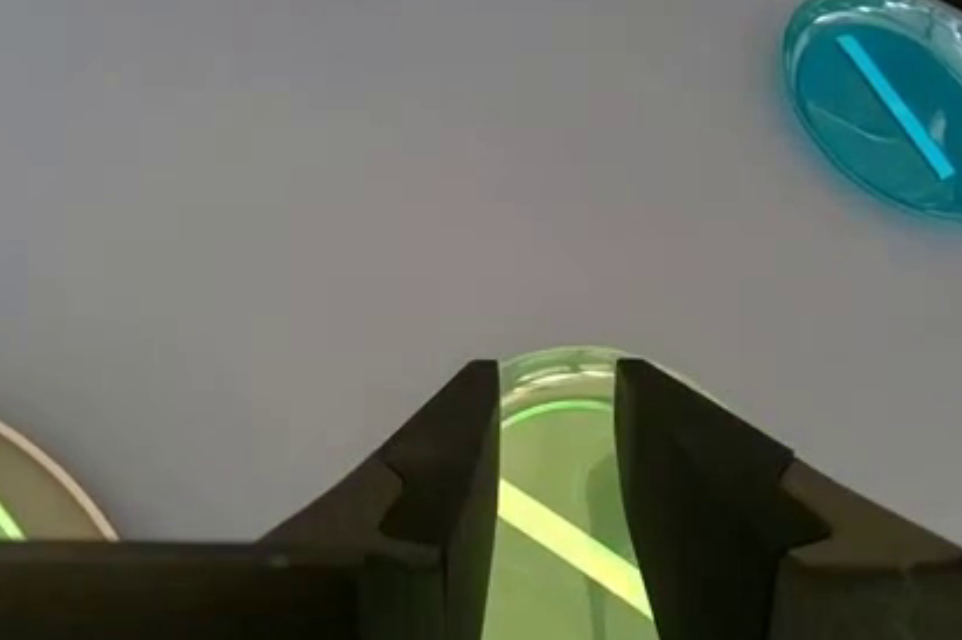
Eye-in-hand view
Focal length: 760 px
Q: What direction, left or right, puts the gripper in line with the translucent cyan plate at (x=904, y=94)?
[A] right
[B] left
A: A
